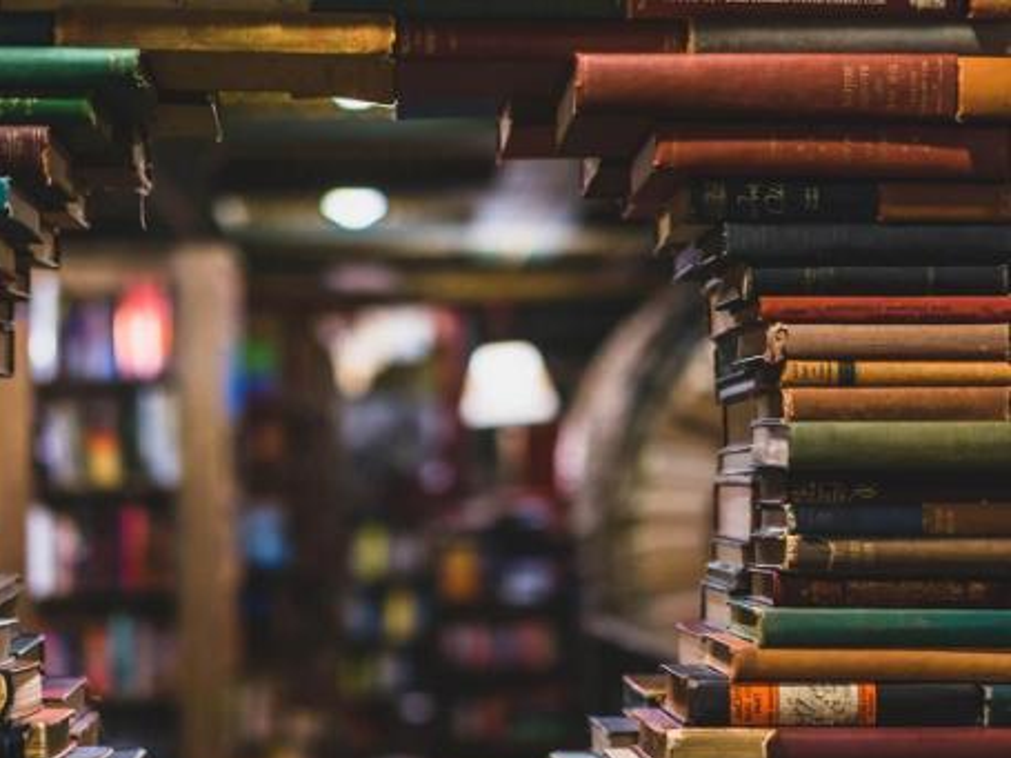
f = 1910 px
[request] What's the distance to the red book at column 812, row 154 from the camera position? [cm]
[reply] Estimated at 118.0 centimeters.
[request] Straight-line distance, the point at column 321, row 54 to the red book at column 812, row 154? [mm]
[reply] Close to 310 millimeters.
